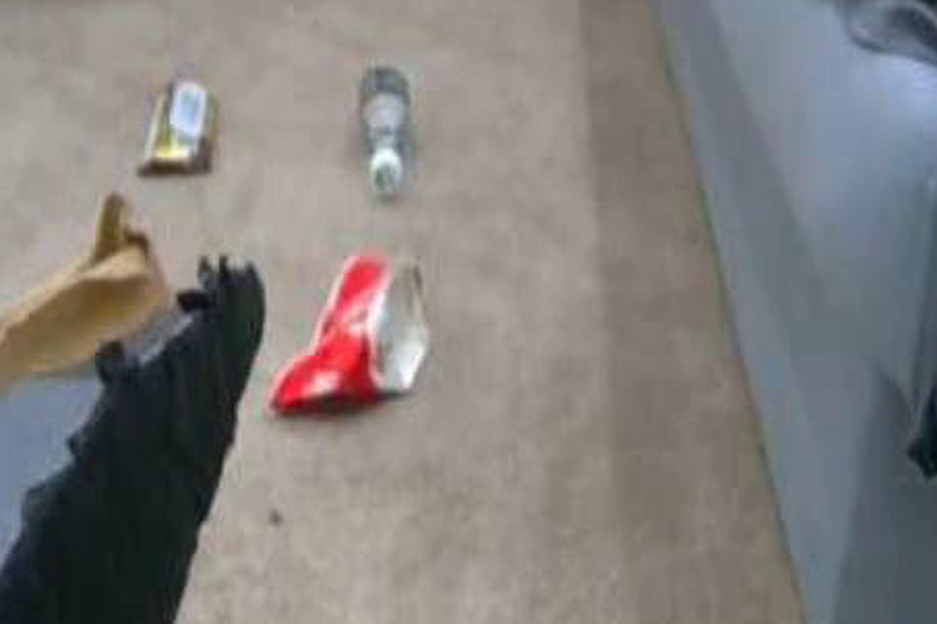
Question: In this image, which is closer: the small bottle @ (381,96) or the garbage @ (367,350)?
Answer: the garbage

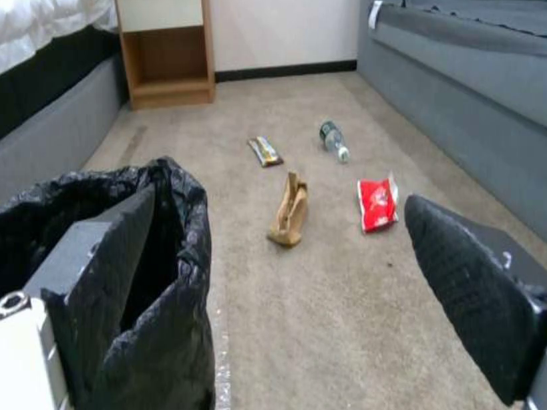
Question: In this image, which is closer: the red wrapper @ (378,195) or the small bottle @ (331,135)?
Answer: the red wrapper

